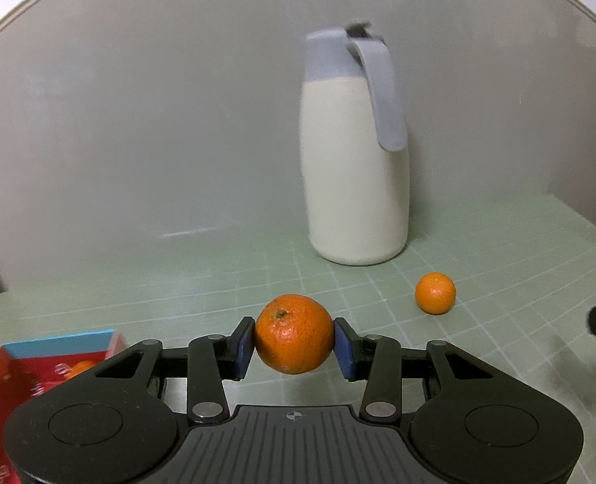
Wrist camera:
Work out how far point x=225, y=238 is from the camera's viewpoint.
Approximately 17.7 in.
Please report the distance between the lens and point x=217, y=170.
Approximately 16.0 in.
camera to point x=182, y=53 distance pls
Approximately 12.9 in.
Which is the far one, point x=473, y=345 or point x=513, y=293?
Point x=513, y=293.
